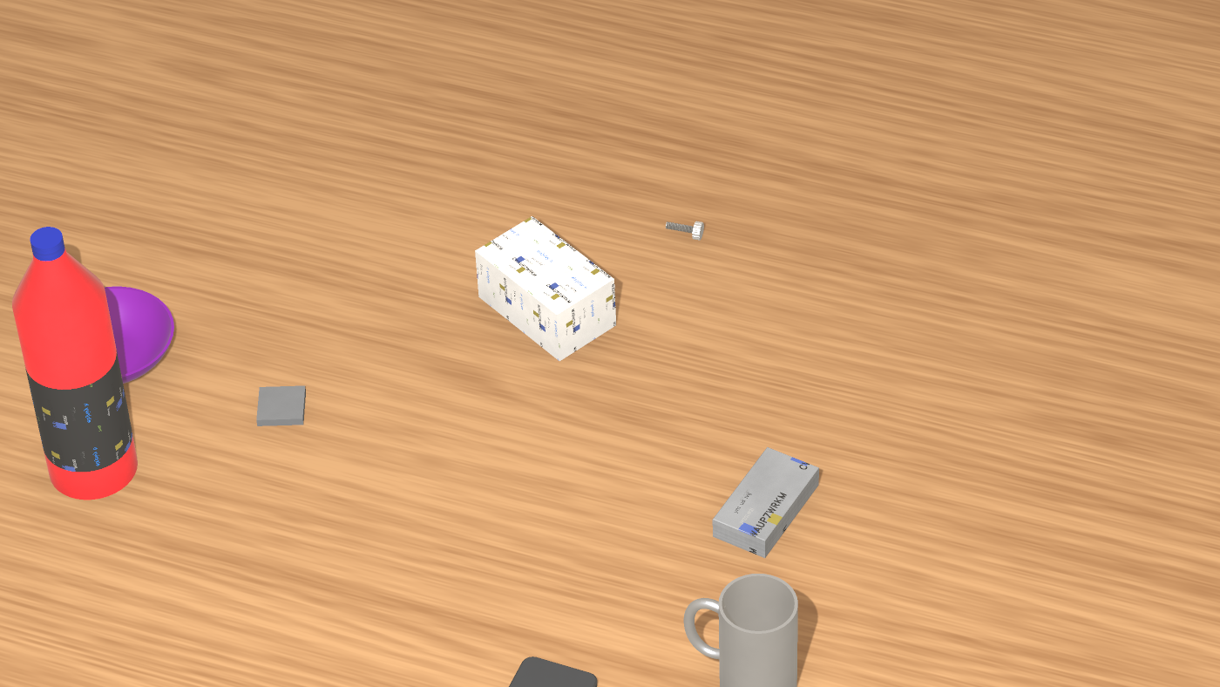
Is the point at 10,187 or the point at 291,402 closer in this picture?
the point at 291,402

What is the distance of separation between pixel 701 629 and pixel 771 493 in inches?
6.51

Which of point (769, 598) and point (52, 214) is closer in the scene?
point (769, 598)

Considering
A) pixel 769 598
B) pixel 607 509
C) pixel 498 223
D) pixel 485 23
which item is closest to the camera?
pixel 769 598

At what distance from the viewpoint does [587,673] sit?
122.27 inches

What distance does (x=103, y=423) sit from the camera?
3230 mm

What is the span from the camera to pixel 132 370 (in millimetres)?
3413

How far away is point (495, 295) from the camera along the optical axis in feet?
11.306

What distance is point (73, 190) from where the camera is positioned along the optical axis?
11.869 ft

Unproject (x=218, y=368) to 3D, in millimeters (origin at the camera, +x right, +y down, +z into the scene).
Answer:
(-400, 25, 3417)

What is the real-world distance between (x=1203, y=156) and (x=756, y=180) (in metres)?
0.481

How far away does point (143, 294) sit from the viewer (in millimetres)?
3445

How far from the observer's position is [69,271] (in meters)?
3.122

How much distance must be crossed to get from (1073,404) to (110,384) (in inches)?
37.43

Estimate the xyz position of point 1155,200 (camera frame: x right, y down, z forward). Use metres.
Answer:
(0.578, -0.151, 3.551)

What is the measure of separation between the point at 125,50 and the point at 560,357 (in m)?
0.714

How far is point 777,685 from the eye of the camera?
10.017 ft

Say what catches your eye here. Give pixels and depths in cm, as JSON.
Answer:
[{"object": "box", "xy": [765, 502], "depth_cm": 322.6}, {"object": "mug", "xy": [752, 632], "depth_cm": 299.7}]
